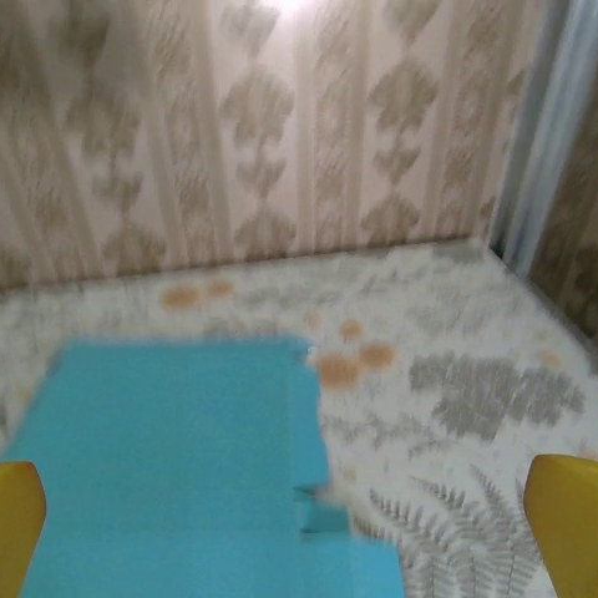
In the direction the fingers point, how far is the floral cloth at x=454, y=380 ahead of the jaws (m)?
Roughly 0.254 m
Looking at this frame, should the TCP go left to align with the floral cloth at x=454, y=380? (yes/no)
No
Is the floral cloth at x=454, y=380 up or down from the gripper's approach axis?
Down
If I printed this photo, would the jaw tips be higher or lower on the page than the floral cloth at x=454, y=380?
Lower
